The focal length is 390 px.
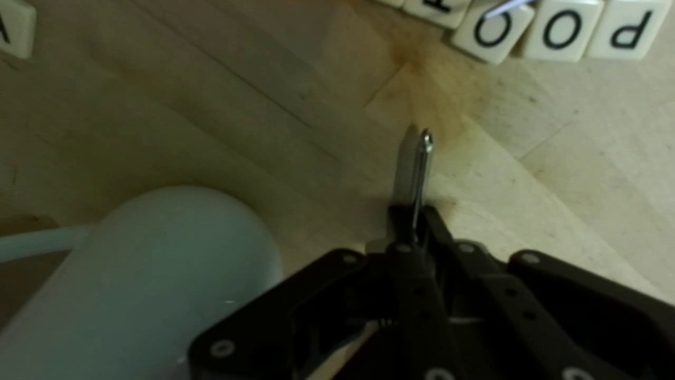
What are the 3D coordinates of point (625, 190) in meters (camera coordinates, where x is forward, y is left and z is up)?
(0.157, -0.116, 0.001)

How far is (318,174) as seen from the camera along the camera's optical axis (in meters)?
0.16

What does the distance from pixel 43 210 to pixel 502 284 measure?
0.20 meters

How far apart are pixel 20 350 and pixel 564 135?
17.8cm

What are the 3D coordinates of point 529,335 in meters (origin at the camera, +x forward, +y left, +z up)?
(0.080, -0.039, -0.030)

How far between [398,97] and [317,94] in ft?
0.10

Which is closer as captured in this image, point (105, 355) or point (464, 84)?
point (105, 355)

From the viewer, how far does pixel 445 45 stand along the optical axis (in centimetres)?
12.6

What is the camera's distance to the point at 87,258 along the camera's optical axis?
11.9cm

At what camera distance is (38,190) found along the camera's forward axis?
0.560 feet

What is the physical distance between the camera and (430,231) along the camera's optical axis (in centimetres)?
14.5

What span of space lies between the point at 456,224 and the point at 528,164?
0.04 meters

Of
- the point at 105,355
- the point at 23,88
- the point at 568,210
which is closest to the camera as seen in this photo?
the point at 105,355

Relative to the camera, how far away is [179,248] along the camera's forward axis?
12.7 centimetres

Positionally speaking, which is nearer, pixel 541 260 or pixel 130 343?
pixel 130 343

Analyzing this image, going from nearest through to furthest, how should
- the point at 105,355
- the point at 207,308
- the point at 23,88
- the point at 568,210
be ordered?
the point at 105,355 < the point at 207,308 < the point at 23,88 < the point at 568,210

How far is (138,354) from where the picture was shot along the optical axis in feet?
0.32

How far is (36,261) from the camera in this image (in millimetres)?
199

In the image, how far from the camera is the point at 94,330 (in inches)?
3.87

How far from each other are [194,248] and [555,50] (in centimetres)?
13.3

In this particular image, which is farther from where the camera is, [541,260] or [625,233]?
[625,233]

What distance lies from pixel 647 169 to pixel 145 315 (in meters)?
0.18

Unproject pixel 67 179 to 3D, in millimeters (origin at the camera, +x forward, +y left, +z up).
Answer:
(166, 117, 5)
